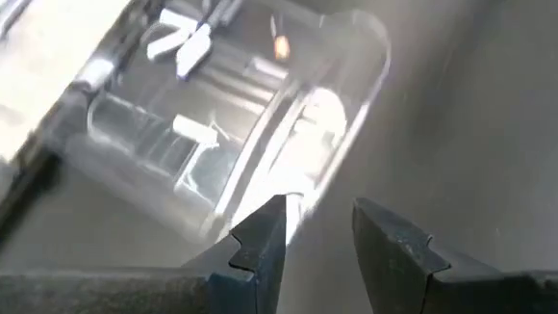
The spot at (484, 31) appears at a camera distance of 29.6 cm.
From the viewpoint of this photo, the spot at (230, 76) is 31.1 cm away.
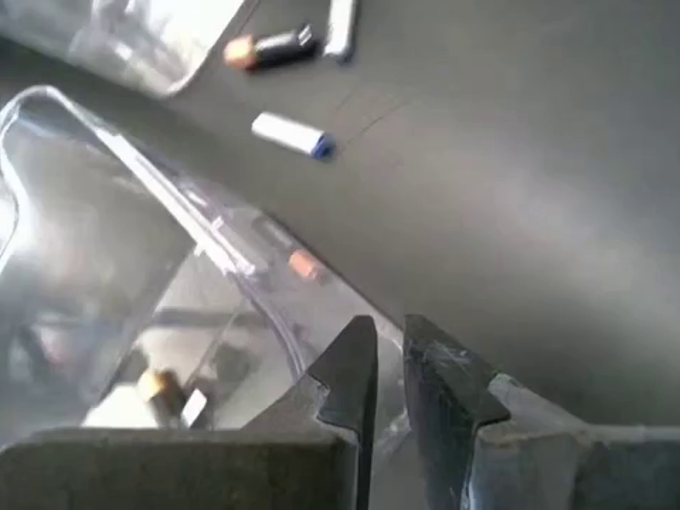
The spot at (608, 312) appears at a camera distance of 15.8 cm.
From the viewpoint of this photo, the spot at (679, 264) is 15.1 cm away.
